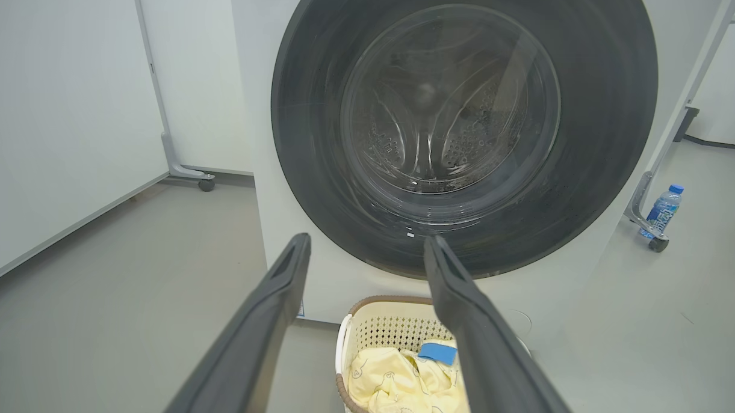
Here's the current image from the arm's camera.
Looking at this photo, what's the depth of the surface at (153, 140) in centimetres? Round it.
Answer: 107
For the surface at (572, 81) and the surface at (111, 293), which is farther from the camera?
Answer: surface at (111, 293)
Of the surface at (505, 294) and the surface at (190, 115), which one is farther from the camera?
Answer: surface at (190, 115)
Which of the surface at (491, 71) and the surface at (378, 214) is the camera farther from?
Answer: surface at (378, 214)
